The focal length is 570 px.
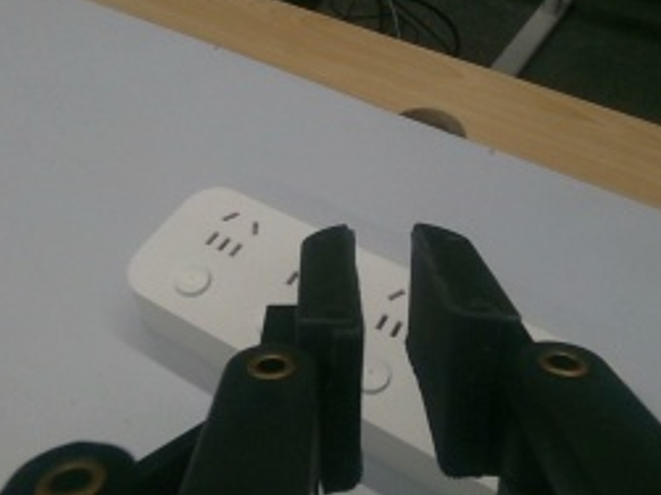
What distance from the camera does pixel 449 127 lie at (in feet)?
1.203

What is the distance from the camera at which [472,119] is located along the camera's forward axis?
14.66 inches

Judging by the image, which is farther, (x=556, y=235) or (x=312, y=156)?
(x=312, y=156)

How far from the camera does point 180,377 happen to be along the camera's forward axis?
0.246 meters

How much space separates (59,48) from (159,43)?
0.223 ft

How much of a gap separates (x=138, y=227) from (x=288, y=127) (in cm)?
10.6

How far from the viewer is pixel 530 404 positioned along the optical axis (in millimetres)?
67

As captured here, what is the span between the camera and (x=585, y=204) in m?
0.310

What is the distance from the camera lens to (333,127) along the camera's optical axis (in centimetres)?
33.9

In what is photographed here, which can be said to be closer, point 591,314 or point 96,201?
point 591,314

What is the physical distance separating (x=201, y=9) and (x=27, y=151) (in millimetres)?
183

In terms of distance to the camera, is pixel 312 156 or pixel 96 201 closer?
pixel 96 201

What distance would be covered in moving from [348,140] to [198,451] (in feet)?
0.942

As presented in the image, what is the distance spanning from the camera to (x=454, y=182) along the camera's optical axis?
12.45 inches

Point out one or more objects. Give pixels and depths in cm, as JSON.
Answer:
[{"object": "power strip", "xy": [209, 267], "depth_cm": 24.1}]

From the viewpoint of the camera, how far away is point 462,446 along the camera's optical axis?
0.261ft

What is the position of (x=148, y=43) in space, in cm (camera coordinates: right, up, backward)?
(-12.4, 14.0, -38.5)

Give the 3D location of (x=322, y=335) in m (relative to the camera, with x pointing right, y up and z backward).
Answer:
(-0.001, -0.012, -0.075)
